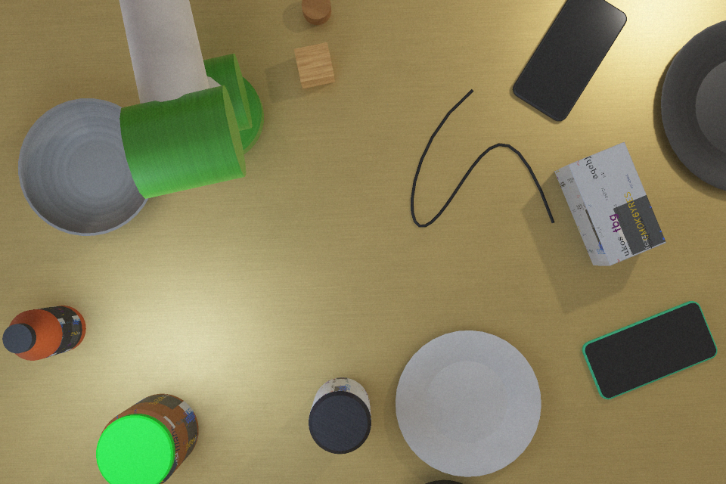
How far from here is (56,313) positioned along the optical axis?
100.5 cm

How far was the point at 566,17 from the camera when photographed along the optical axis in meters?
1.08

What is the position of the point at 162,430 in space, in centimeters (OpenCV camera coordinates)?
(-20.5, 19.3, 93.7)

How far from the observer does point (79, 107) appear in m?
1.05

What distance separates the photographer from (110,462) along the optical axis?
93.6cm

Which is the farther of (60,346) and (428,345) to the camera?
(428,345)

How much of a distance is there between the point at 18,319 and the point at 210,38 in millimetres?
391

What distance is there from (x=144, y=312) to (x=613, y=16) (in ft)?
2.15

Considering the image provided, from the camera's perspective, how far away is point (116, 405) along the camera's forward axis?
1.08 metres

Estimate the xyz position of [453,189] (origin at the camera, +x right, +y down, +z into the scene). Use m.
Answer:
(0.107, -0.062, 1.085)

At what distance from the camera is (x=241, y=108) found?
931mm

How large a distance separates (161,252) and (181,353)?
0.12m

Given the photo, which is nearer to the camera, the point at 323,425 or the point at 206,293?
the point at 323,425

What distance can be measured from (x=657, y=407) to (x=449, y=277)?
289mm

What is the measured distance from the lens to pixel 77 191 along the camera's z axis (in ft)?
3.54

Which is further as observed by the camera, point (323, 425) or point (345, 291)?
point (345, 291)

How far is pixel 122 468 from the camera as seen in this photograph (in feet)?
3.07

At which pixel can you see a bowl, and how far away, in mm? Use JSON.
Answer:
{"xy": [79, 169], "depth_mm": 1078}

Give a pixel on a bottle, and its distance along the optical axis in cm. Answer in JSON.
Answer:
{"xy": [44, 332], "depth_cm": 96.1}
